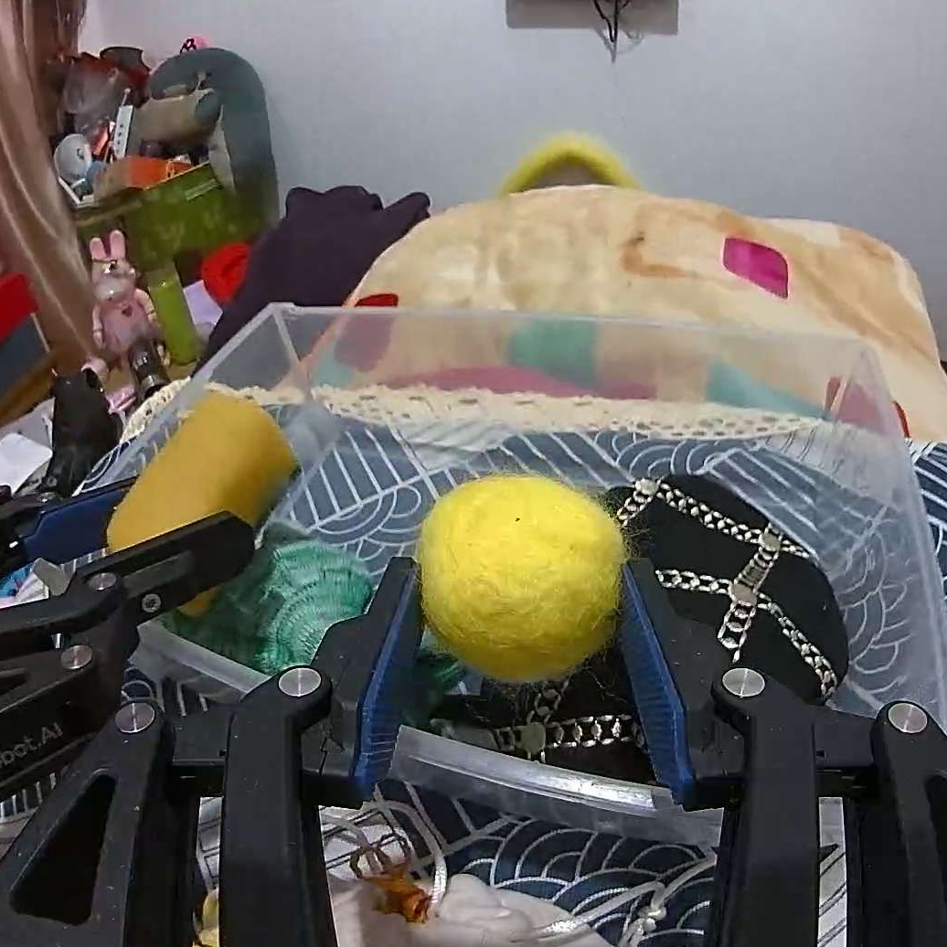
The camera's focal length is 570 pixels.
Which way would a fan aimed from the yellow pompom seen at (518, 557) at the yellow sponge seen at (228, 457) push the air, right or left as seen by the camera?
Left.
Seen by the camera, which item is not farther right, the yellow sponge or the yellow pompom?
The yellow sponge.
